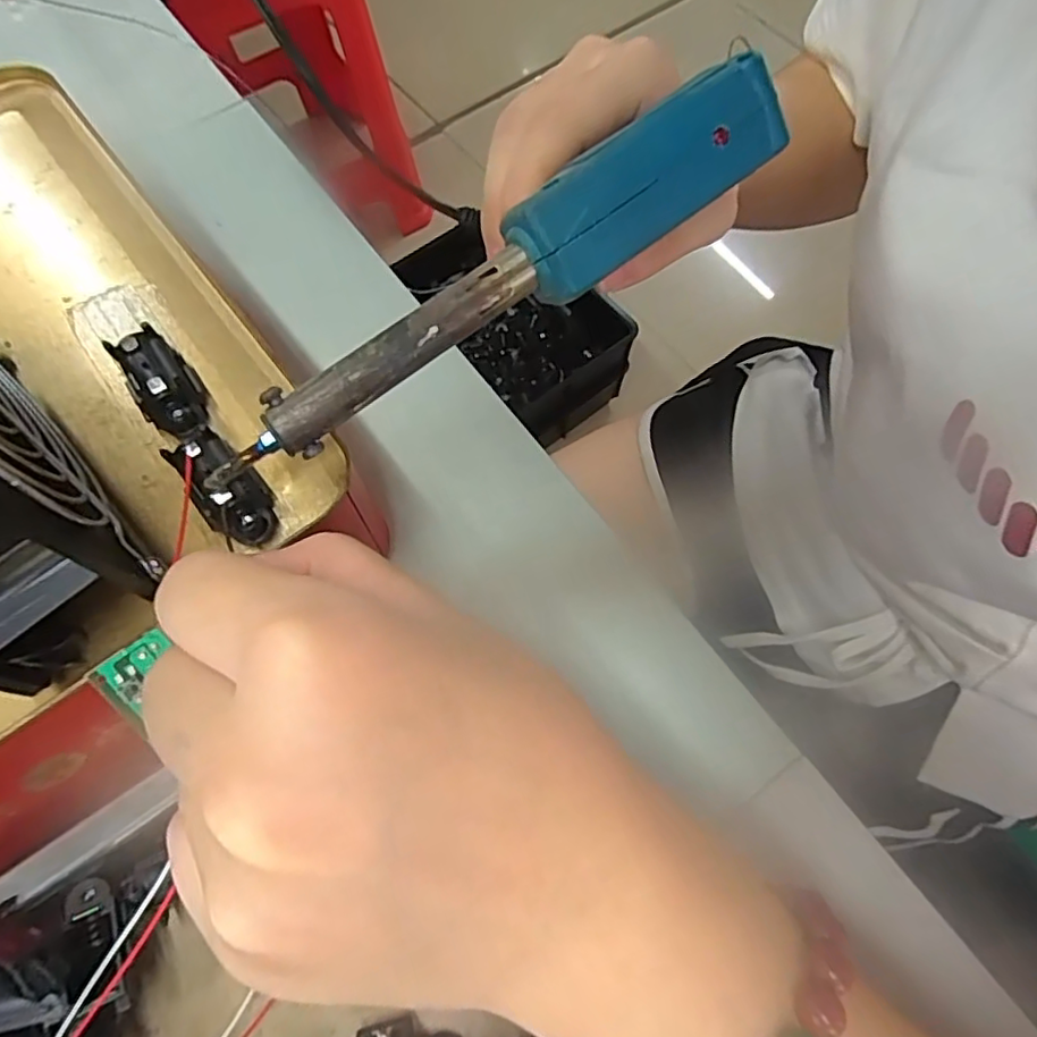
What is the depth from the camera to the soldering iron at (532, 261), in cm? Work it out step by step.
Edge pixels: (211, 491), (775, 87)
True size across the line of sight ≈ 18.1 cm
Apparent size = √((775 − 211)² + (491 − 87)²) = 694 px
Focal length ≈ 660 px
Distance = focal length × true size ÷ apparent size = 660 × 18.1 ÷ 694 = 17.2 cm
